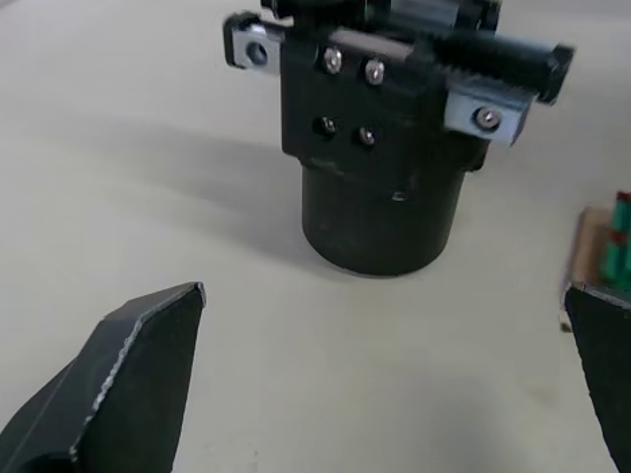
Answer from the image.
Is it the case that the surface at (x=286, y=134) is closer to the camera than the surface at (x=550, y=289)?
yes

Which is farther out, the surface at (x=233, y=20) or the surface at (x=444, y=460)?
surface at (x=233, y=20)

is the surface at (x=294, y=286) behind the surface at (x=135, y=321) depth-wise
yes

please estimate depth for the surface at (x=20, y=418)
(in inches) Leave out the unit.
2.5

